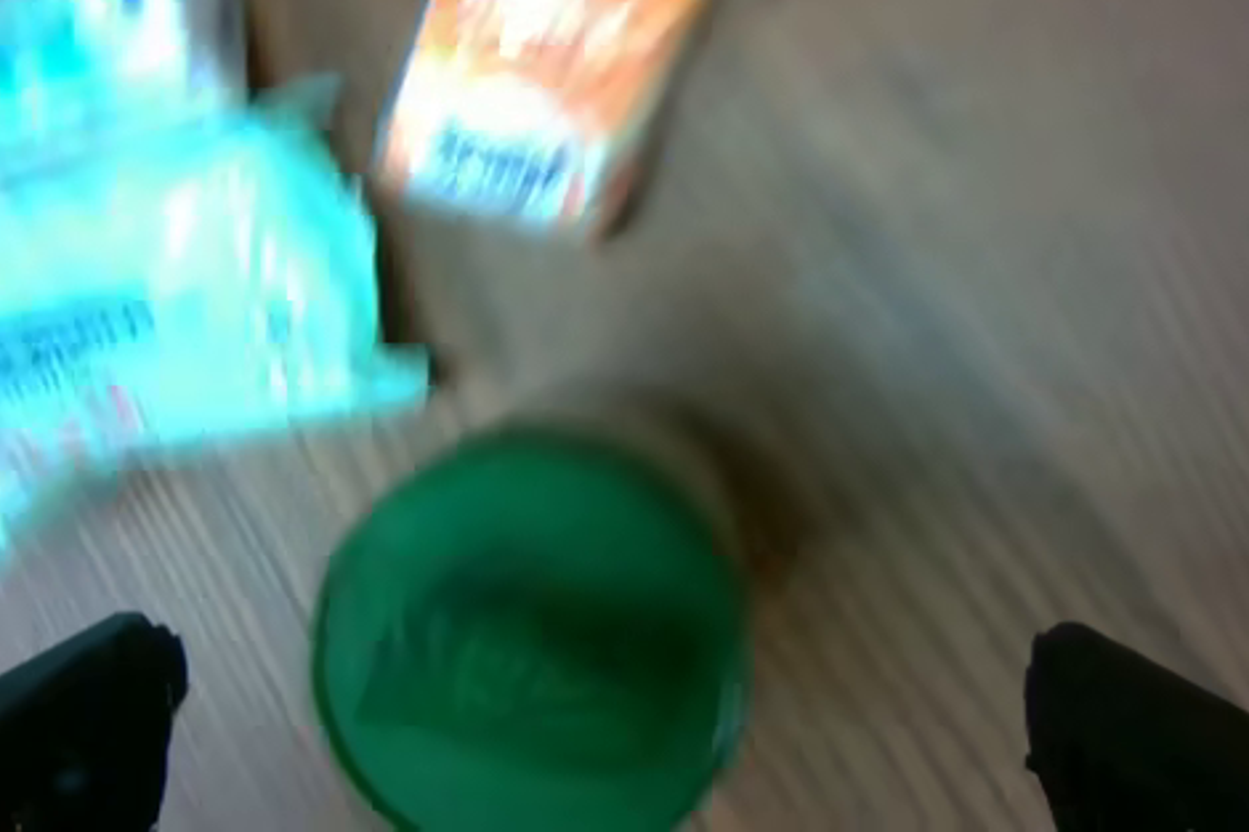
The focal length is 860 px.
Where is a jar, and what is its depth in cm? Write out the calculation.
Pixel: (535, 633)
Edges: (314, 628), (748, 628)
Apparent span = 748 - 314 = 434 px
True span ≈ 6.4 cm
Distance = focal length * true span / apparent span = 860 * 6.4 / 434 = 12.7 cm
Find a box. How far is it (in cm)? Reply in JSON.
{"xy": [551, 38], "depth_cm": 17.2}
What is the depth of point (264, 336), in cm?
19.0
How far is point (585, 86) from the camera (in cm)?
17.2
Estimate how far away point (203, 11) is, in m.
0.179
